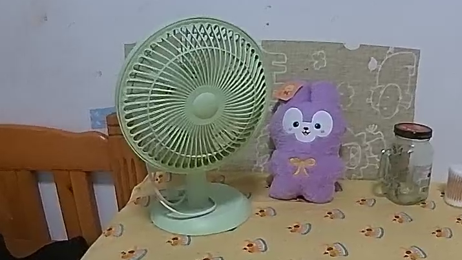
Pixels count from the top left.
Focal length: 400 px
What's the overall length of the plush in m? Format: JSON
Answer:
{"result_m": 0.223}
Any idea how wide the plush is in m? Format: JSON
Answer:
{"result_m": 0.122}
Which one is more in the foreground, the plush or the green desk fan? Format: JSON
Answer:
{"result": "green desk fan"}
Kindly provide the distance between the green desk fan at (x=190, y=97) and the plush at (x=305, y=127). In m, please. Format: JSON
Answer:
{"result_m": 0.272}
